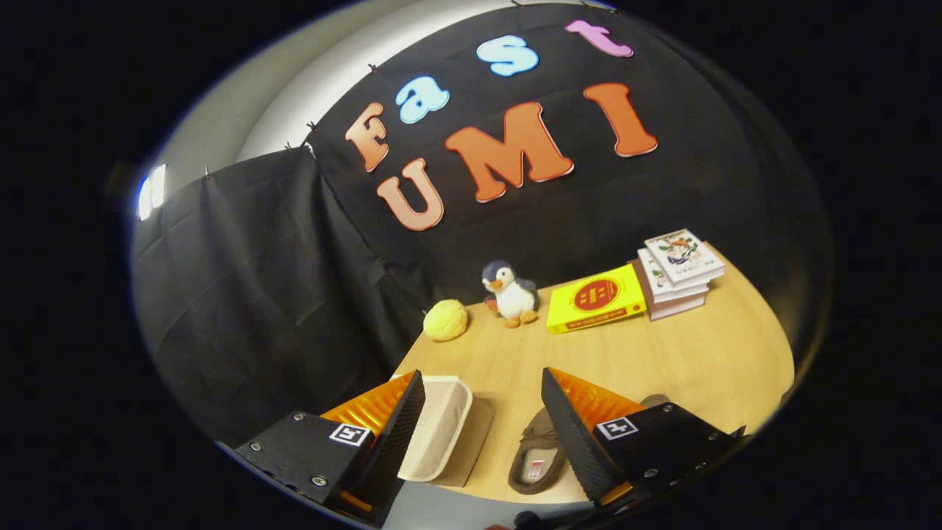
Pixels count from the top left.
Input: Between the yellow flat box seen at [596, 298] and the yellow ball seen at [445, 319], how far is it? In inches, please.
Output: About 19.4 inches.
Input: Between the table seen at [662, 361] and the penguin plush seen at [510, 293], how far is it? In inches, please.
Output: About 19.7 inches.
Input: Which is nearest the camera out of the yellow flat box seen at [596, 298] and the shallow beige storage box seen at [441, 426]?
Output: The shallow beige storage box.
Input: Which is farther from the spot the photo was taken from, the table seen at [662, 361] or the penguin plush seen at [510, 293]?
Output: The penguin plush.
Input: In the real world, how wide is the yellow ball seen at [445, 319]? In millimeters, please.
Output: About 157 millimeters.
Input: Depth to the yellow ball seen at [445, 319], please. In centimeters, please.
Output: About 81.2 centimeters.
